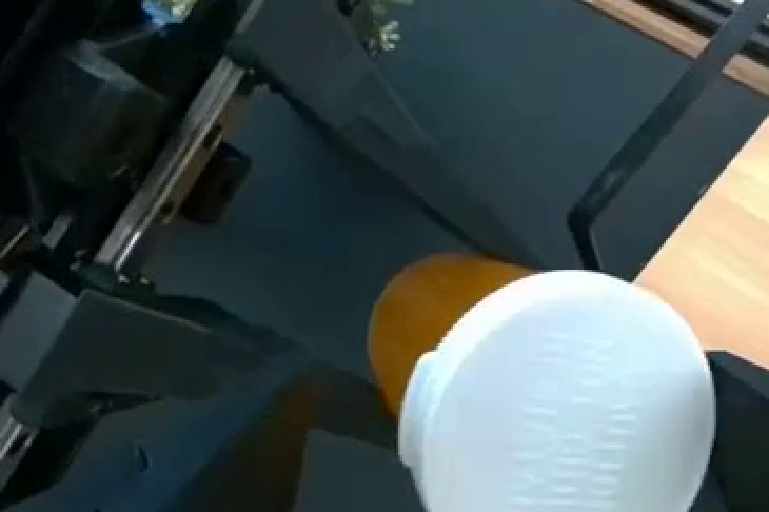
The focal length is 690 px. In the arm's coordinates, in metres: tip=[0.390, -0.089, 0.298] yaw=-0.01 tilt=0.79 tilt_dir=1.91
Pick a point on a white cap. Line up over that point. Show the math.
White cap: pixel (561, 424)
Where the gripper would land: (521, 394)
Gap right in the picture ≈ 0.009 m
Gap up in the picture ≈ -0.008 m
Picture right, in the arm's axes = (cos(yaw), sin(yaw)) = (cos(-0.01), sin(-0.01)) = (1.000, -0.010)
Picture up, in the arm's axes = (-sin(yaw), cos(yaw)) = (0.010, 1.000)
Move = gap right × picture right + gap up × picture up = 0.009 × (1.000, -0.010) + (-0.008) × (0.010, 1.000) = (0.009, -0.008) m
Goal = tip + move = (0.390, -0.089) + (0.009, -0.008) = (0.399, -0.097) m
Distance to move = √(0.009² + (-0.008)²) = 0.012 m
Already lined up (within 0.02 m)? 0.012 < 0.02, so yes
